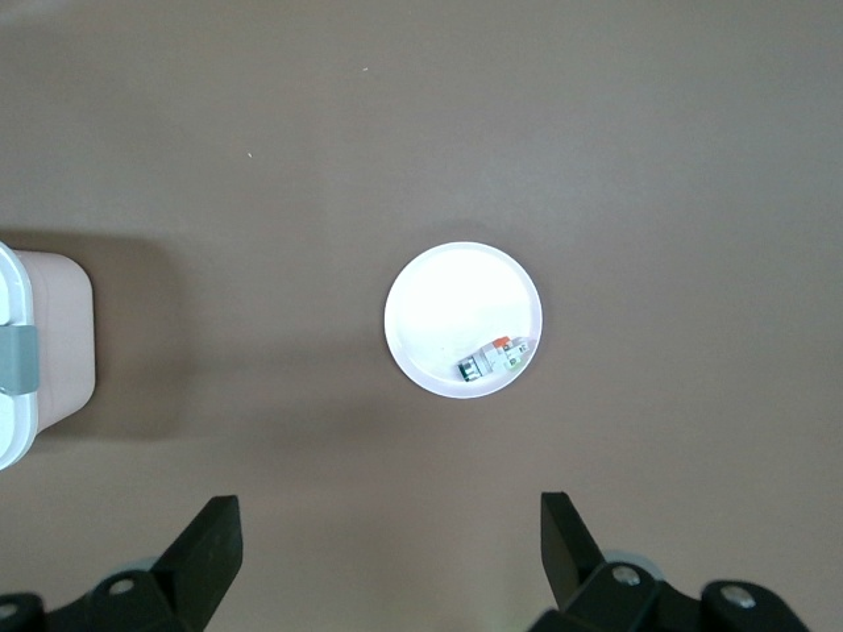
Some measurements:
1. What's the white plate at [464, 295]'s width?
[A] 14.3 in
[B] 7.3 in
[B]
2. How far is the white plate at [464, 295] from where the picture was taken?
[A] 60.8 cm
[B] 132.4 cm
[A]
